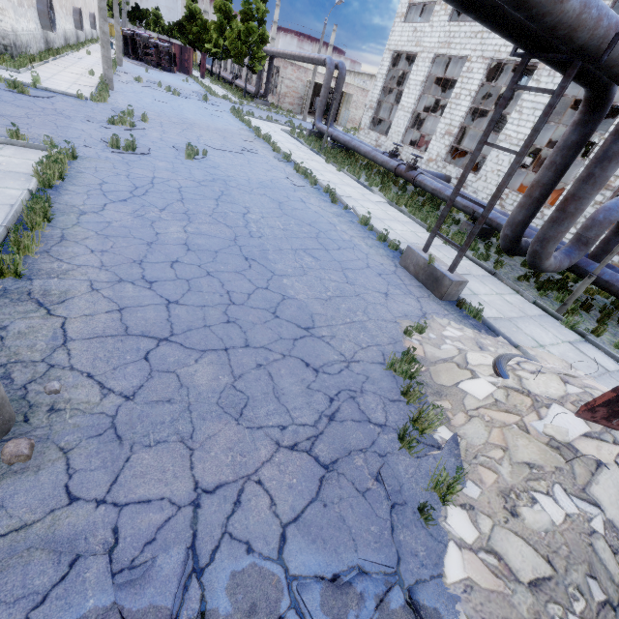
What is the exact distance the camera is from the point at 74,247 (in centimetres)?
536

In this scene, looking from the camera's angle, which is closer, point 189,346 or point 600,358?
point 189,346

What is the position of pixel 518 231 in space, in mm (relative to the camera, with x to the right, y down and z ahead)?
(5967, -2219, 8820)

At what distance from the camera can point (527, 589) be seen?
2834 millimetres

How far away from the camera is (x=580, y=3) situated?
4.29 metres

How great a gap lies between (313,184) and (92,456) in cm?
1219

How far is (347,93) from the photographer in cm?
4050

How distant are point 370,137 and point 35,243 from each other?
25551mm

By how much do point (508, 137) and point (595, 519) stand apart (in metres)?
18.1

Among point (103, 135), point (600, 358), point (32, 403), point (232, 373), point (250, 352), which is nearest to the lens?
point (32, 403)

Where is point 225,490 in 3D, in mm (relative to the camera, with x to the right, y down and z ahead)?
(-801, 1736, 2963)

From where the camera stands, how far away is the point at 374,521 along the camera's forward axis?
120 inches

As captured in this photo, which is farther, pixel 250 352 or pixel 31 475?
pixel 250 352

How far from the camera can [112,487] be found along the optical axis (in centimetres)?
274

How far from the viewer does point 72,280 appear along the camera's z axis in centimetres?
470

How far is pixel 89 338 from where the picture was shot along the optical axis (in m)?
3.93

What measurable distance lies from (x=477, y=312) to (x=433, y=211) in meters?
8.54

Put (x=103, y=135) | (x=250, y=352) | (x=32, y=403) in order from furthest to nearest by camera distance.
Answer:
(x=103, y=135)
(x=250, y=352)
(x=32, y=403)

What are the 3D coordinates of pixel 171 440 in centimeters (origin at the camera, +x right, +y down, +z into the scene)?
(-143, 136, 320)

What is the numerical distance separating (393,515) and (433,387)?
2.18 meters

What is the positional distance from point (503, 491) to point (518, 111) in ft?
60.7

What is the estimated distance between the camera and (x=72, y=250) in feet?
17.3

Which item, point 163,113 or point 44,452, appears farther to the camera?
point 163,113
